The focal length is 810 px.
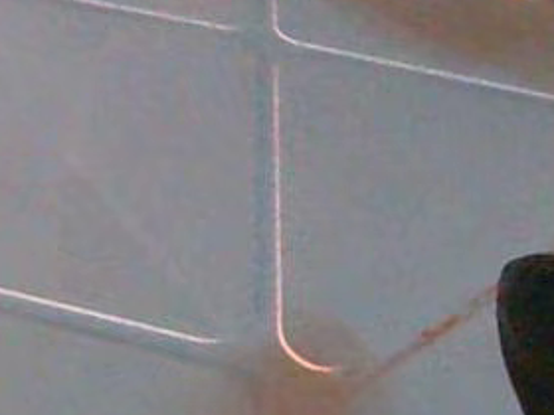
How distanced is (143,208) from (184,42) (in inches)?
2.57

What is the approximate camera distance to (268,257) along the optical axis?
0.535 ft

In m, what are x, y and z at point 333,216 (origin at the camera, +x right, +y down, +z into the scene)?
(0.012, 0.002, 0.174)

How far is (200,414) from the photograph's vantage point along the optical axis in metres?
0.135

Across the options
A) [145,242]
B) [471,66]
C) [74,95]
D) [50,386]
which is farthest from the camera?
[471,66]

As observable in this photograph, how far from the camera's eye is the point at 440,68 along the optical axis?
0.222m

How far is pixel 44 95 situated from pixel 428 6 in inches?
4.68

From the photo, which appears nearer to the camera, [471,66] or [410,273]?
[410,273]

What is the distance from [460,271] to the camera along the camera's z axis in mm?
168

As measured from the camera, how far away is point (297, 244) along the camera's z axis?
0.167 metres

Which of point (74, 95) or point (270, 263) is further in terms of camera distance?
point (74, 95)

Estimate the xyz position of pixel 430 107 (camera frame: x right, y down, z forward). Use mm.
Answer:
(38, -25, 208)

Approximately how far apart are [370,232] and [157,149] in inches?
2.03

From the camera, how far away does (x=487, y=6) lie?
24.8 cm

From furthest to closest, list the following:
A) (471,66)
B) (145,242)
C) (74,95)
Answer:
(471,66)
(74,95)
(145,242)

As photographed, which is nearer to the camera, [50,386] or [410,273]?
[50,386]

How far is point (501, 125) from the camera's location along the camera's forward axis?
0.206m

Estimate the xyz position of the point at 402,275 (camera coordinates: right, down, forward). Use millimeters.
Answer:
(25, 14, 165)

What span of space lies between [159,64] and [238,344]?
0.090 m

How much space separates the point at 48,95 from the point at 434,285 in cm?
10.0

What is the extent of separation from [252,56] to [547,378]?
0.141 m

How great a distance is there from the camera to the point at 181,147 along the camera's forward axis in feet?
0.604

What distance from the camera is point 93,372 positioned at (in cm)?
13.7
